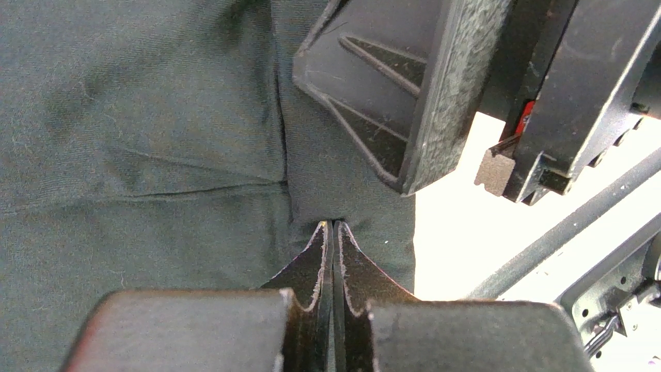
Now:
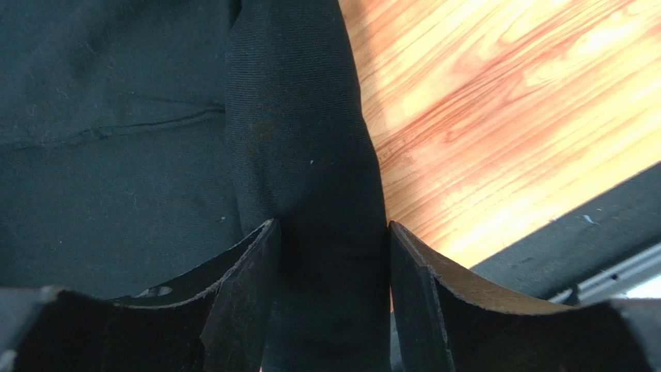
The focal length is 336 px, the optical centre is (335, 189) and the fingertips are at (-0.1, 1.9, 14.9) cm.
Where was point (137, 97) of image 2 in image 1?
[152, 160]
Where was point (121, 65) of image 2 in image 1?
[127, 117]
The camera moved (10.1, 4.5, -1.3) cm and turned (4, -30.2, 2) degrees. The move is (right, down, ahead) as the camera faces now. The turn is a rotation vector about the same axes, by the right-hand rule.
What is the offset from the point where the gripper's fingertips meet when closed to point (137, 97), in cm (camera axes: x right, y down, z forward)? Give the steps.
Same point in image 1: (152, 160)
Lens distortion: small
With the camera's turn undone = (152, 160) rotated by (-4, 30.2, -2) degrees = (344, 189)
Parallax in x = 344 − 137 = 207 px
Pixels from centre = 344 − 335 = 9 px
Depth = (focal length × move right − pixels from centre × move ahead) / parallax = (336 × 10.1 − 9 × (-1.3)) / 207 = (3393.6 − (-11.7)) / 207 = 3405.3 / 207 = 16.5 cm
Right of the camera = (x − centre x) × depth / focal length = (137 − 335) × 16.5 / 336 = -9.7 cm
Down from the camera = (y − centre y) × depth / focal length = (97 − 189) × 16.5 / 336 = -4.5 cm
Offset = (right, down, depth) − fingertips = (-9.7, -4.5, 16.5) − (-0.1, 1.9, 14.9) = (-9.6, -6.4, 1.6) cm
Would the fingertips close on that exact spot? no
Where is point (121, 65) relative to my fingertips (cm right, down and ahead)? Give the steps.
Same point in image 1: (127, 117)
Lens distortion: small
With the camera's turn undone = (127, 117) rotated by (-4, 30.2, -2) degrees = (325, 154)
Parallax in x = 325 − 121 = 204 px
Pixels from centre = 325 − 335 = -10 px
Depth = (focal length × move right − pixels from centre × move ahead) / parallax = (336 × 10.1 − (-10) × (-1.3)) / 204 = (3393.6 − 13) / 204 = 3380.6 / 204 = 16.6 cm
Right of the camera = (x − centre x) × depth / focal length = (121 − 335) × 16.6 / 336 = -10.6 cm
Down from the camera = (y − centre y) × depth / focal length = (65 − 189) × 16.6 / 336 = -6.1 cm
Offset = (right, down, depth) − fingertips = (-10.6, -6.1, 16.6) − (-0.1, 1.9, 14.9) = (-10.5, -8.0, 1.7) cm
Would the fingertips close on that exact spot? no
